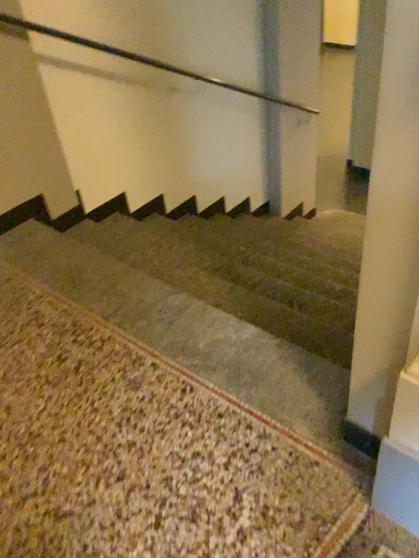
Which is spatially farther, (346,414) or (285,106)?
(285,106)

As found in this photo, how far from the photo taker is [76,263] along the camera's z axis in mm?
2383

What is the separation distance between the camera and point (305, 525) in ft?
4.46

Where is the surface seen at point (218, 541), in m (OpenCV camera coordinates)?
(0.02, 0.66, 1.36)

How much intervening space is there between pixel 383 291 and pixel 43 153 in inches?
80.5

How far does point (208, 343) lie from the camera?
75.3 inches

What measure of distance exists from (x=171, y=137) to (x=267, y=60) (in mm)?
1025

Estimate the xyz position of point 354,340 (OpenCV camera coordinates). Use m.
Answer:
(0.34, 0.15, 1.28)

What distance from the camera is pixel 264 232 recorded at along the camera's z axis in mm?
3884

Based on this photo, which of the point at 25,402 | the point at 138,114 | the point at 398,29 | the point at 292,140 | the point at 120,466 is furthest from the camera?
the point at 292,140

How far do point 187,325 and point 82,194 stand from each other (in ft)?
4.82

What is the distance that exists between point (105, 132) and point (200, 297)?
132cm

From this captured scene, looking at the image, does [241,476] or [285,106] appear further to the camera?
[285,106]

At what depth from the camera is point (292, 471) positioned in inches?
58.3

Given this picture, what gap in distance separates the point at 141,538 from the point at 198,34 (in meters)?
3.00

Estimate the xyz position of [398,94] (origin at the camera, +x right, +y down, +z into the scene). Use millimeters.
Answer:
(311, -305, 903)

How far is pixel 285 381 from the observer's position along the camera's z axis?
174 centimetres

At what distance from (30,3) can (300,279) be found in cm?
184

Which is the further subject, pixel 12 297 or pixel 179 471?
pixel 12 297

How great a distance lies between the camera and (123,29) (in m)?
2.95

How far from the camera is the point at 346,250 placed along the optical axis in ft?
12.1

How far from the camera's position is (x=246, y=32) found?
379 centimetres

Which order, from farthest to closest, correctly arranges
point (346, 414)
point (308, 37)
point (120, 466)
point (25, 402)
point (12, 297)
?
point (308, 37) > point (12, 297) > point (25, 402) > point (120, 466) > point (346, 414)
